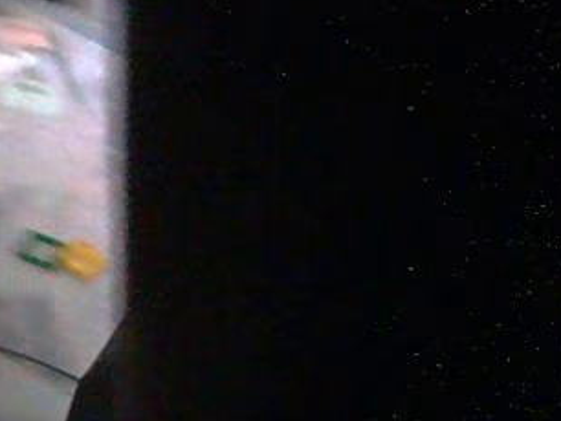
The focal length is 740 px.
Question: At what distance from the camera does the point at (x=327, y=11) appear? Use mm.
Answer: Approximately 63 millimeters.

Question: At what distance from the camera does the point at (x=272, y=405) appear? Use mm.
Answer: Approximately 62 millimeters.

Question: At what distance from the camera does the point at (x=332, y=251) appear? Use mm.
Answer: Approximately 59 millimeters.

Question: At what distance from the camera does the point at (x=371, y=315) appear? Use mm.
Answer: Approximately 61 millimeters.

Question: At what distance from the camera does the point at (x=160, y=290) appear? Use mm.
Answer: Approximately 62 millimeters.

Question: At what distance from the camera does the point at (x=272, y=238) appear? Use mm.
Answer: Approximately 60 millimeters.

